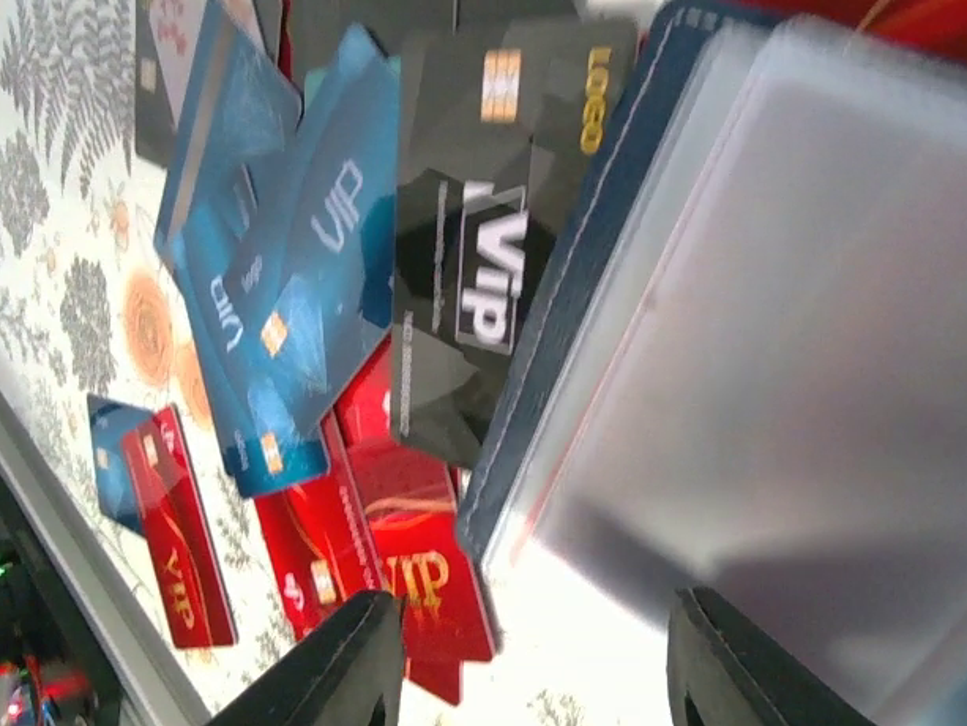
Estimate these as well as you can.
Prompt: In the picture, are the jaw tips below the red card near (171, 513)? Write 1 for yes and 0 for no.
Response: 1.

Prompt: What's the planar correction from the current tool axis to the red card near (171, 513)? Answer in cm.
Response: Move 13.7 cm to the left and 7.7 cm down.

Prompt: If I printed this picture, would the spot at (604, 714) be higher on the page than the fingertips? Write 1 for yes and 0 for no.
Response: 0.

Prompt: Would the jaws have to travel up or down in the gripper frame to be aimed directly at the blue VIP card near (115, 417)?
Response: You'd move down.

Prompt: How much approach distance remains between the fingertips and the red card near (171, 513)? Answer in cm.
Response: 12.7 cm.

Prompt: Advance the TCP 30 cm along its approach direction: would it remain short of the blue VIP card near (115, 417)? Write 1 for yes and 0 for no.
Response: 0

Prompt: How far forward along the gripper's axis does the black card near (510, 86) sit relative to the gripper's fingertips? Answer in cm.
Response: Close to 6.0 cm.

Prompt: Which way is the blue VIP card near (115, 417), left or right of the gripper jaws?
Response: Left, I think.

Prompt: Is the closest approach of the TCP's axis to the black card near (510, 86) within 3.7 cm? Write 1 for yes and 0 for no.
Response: 0

